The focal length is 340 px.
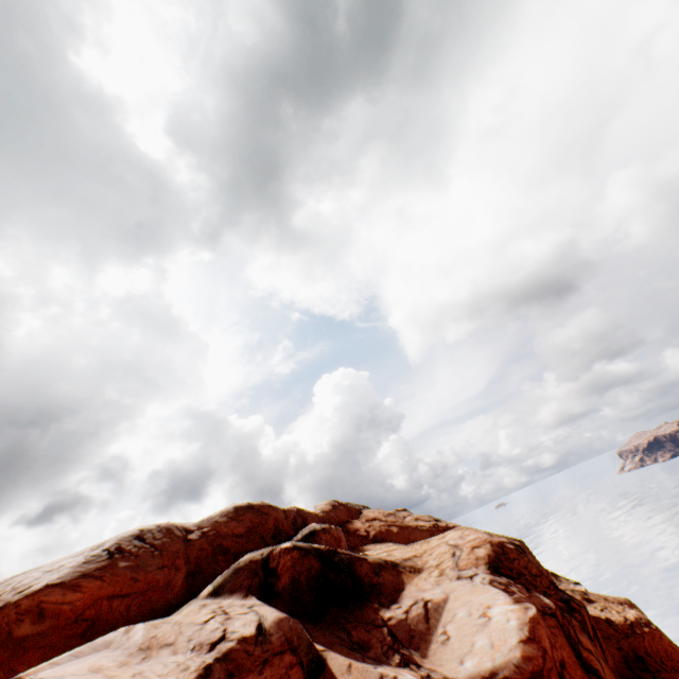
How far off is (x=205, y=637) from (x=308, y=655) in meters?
4.19

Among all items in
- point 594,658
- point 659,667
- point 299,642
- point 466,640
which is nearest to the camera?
point 299,642

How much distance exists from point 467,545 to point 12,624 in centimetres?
2456

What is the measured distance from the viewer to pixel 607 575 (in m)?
76.1

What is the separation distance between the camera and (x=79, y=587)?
1716 centimetres

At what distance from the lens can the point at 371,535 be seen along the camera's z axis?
31625 millimetres

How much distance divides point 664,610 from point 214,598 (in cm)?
7499

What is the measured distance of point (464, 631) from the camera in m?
15.4

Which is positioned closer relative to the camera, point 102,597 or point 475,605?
point 475,605

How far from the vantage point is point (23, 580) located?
1823cm

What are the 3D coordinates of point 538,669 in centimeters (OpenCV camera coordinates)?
(748, 1242, 1276)

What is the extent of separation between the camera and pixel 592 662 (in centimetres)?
1571

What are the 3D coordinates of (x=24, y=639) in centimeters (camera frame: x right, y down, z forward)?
(-1464, 1395, 1580)

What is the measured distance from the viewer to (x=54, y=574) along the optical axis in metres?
17.9

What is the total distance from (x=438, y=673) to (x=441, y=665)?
83 cm

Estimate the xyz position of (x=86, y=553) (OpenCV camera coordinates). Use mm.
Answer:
(-14883, 12574, 19969)

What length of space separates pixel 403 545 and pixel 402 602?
1233 centimetres

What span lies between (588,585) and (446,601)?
3423 inches

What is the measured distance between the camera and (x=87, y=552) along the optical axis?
20125 mm

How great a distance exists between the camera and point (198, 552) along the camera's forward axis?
72.2 feet

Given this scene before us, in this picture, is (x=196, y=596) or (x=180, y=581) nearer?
(x=196, y=596)

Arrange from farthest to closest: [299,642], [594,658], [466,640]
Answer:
[594,658]
[466,640]
[299,642]

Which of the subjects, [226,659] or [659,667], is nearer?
[226,659]
